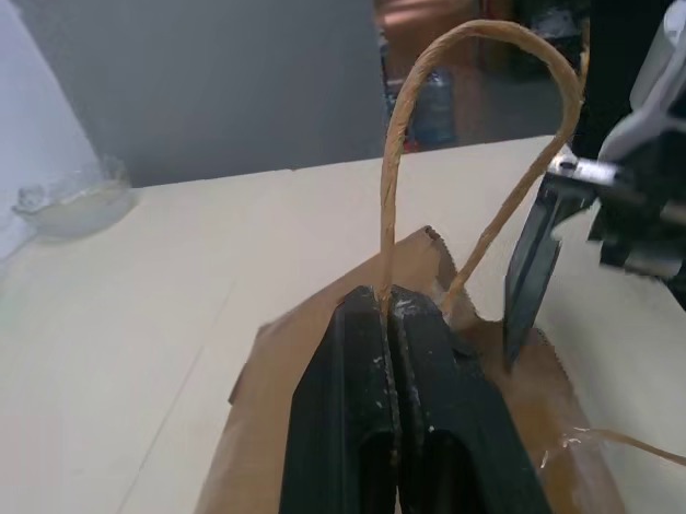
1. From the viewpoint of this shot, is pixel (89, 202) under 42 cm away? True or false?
False.
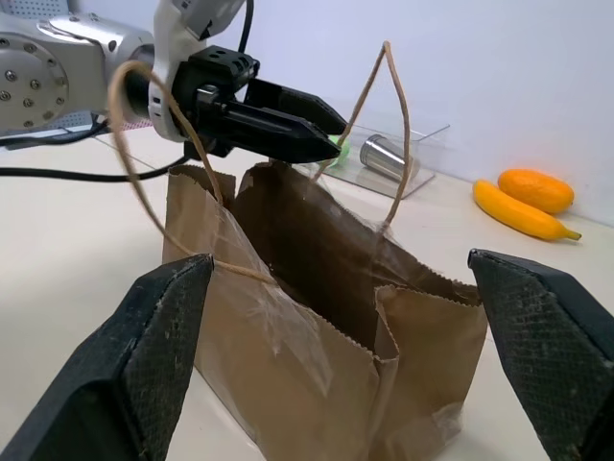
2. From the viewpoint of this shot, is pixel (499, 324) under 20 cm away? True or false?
True.
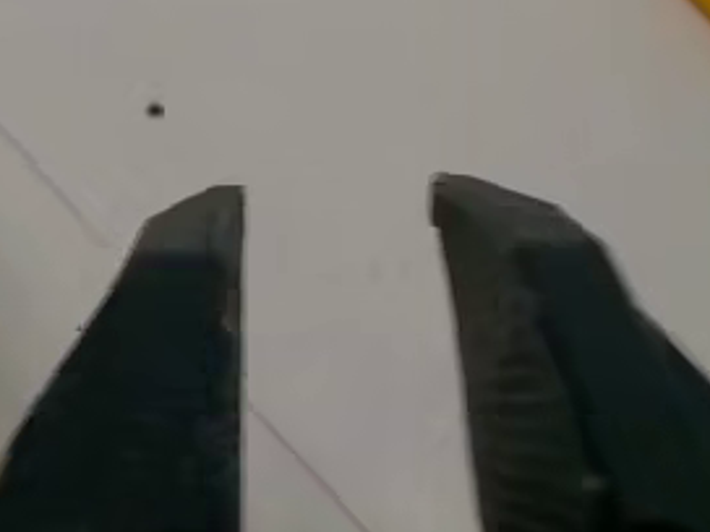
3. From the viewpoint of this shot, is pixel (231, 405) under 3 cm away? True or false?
False.
